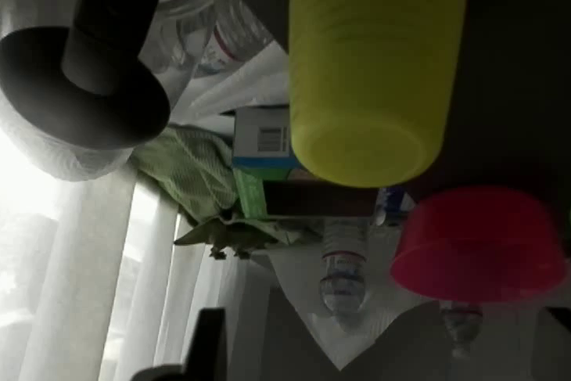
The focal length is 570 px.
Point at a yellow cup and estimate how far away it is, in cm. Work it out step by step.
Location: (375, 85)
Endpoints: (289, 81), (454, 81)
Apparent span = 454 − 289 = 165 px
True span ≈ 6.0 cm
Depth = focal length × true span ÷ apparent span = 570 × 6.0 ÷ 165 = 20.7 cm
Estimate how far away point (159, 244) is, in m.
0.871
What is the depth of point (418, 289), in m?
0.456
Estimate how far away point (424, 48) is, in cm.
19.7
